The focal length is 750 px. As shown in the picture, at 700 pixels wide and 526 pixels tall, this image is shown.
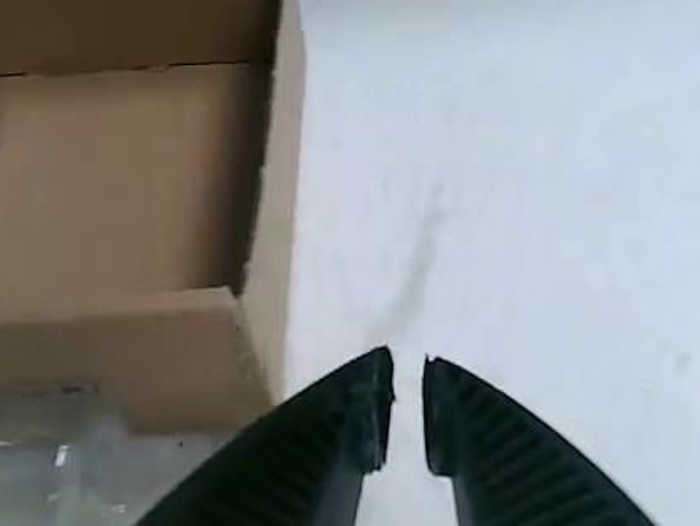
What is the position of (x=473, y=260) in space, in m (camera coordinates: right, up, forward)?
(0.036, 0.001, 0.221)

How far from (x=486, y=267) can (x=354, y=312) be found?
0.04 metres

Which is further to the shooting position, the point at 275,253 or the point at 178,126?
the point at 178,126

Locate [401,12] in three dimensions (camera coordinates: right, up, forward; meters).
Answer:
(0.020, 0.100, 0.303)

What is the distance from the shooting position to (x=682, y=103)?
10.10 inches

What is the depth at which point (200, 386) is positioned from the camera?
0.569 ft

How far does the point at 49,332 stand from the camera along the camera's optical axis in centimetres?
15.4

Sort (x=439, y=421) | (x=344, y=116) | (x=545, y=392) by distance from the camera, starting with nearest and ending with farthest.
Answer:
(x=439, y=421) < (x=545, y=392) < (x=344, y=116)

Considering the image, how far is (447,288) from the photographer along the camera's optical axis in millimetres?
216

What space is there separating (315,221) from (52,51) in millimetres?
120

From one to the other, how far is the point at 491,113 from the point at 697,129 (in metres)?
0.07

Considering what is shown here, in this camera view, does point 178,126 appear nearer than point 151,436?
No

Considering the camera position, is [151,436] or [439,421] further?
[151,436]

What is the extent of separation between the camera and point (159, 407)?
0.596ft

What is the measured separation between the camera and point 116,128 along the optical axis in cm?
26.8

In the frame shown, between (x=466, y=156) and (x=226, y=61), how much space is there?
97mm

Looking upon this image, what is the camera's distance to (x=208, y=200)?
0.24 m

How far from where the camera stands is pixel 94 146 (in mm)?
263

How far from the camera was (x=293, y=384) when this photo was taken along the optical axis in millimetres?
201

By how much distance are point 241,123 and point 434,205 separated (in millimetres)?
75

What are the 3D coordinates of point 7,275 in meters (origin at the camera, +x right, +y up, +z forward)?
(-0.098, -0.004, 0.233)

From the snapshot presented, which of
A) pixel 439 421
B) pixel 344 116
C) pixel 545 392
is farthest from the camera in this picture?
pixel 344 116
